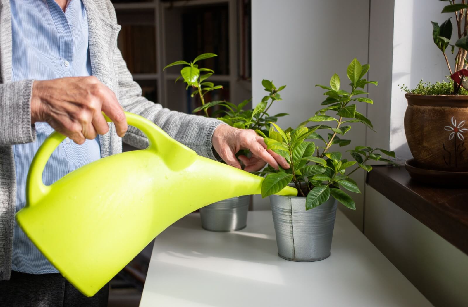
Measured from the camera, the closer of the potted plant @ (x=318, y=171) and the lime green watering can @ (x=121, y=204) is the lime green watering can.
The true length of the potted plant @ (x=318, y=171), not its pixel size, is 350 mm.
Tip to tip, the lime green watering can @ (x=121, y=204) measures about 360 mm.
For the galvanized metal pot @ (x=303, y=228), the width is 124 mm.
